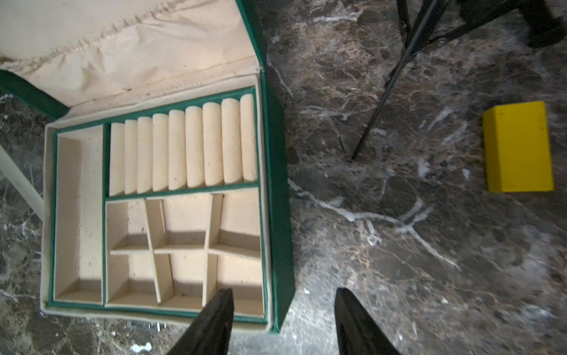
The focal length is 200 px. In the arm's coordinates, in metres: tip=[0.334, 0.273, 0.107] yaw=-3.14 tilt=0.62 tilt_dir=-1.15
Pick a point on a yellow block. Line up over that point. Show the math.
Yellow block: at (514, 124)
Spot straight below the gripper: (310, 250)
Gap right in the picture ≈ 0.149 m
Gap up in the picture ≈ 0.095 m
Picture right, in the arm's axes = (cos(yaw), sin(yaw)) = (cos(-3.14), sin(-3.14)) = (-1.000, -0.002)
Picture up, in the arm's axes = (-sin(yaw), cos(yaw)) = (0.002, -1.000)
Move = gap right × picture right + gap up × picture up = 0.149 × (-1.000, -0.002) + 0.095 × (0.002, -1.000) = (-0.149, -0.095) m
Goal = tip + move = (0.334, 0.273) + (-0.149, -0.095) = (0.185, 0.178) m
Distance to move = √((-0.149)² + (-0.095)²) = 0.177 m
Already lined up (within 0.02 m)? 0.177 ≥ 0.02, so no
